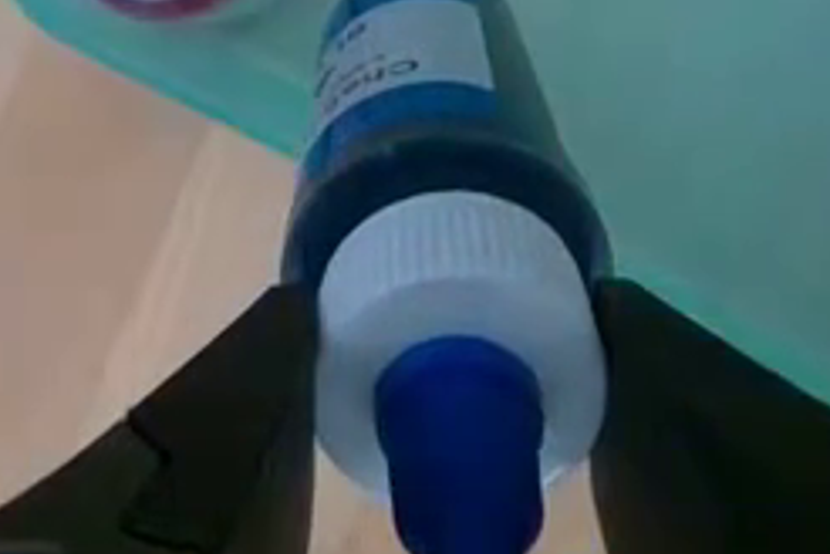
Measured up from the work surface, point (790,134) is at 0.00 m.
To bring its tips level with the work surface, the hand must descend 0.16 m.
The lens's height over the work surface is 0.26 m.
